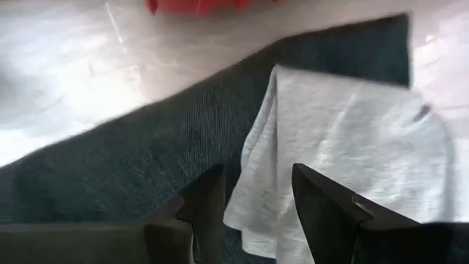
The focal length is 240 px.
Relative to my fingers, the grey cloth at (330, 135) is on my right.
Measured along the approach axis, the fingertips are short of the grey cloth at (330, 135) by 2.3 inches.
